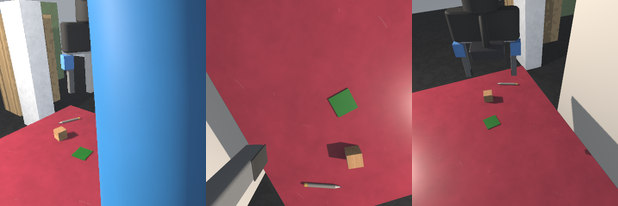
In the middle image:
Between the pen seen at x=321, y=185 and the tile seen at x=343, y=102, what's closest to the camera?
the tile
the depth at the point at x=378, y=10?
26.0 cm
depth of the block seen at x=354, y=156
30.2 cm
